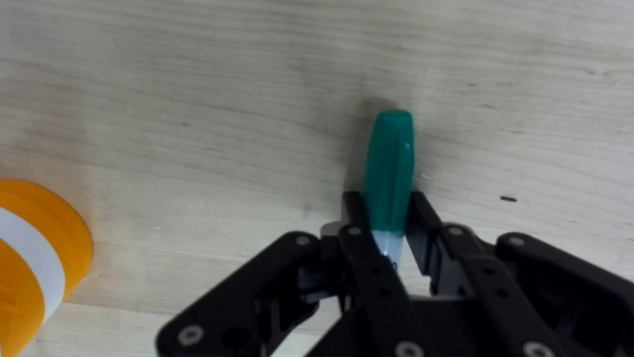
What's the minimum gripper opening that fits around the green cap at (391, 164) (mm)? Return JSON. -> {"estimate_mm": 20}
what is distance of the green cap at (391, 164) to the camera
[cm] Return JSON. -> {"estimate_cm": 14.8}
